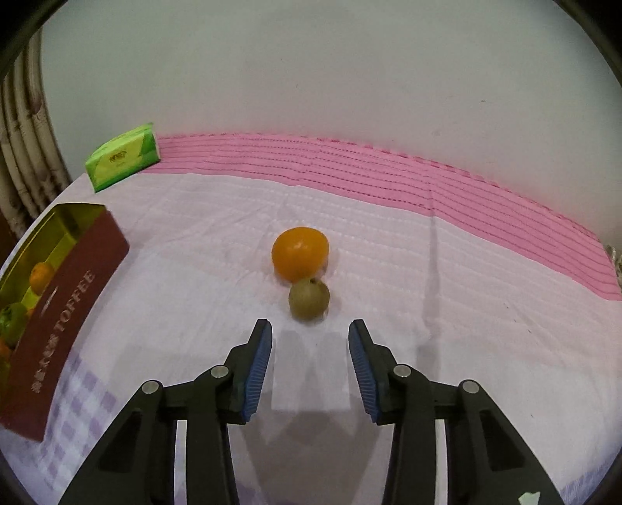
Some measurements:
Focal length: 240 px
> Which of point column 289, row 103 and the table seen at column 447, row 311 is at the greater distance from the camera?
Options: the table seen at column 447, row 311 | point column 289, row 103
point column 289, row 103
> Which one is closer to the lens, point column 115, row 358 or point column 333, row 147, in this image?
Options: point column 115, row 358 | point column 333, row 147
point column 115, row 358
> Can you measure the plain pale wall seen at column 311, row 70 to the table seen at column 447, row 311?
Options: 33.9 centimeters | 73.3 centimeters
33.9 centimeters
> How far does the plain pale wall seen at column 311, row 70 lie from the point of view of this shot?
Options: 15.6 centimeters | 25.8 centimeters
25.8 centimeters
> camera to point column 392, row 382 distance pls
Options: 12.1 centimeters | 34.0 centimeters | 20.3 centimeters | 7.3 centimeters
7.3 centimeters
> Find the depth of point column 384, row 242.
Options: 18.8 centimeters | 39.2 centimeters
18.8 centimeters
> Guess how far point column 133, row 323 is from the lens.
Options: 13.4 centimeters | 8.7 centimeters
13.4 centimeters
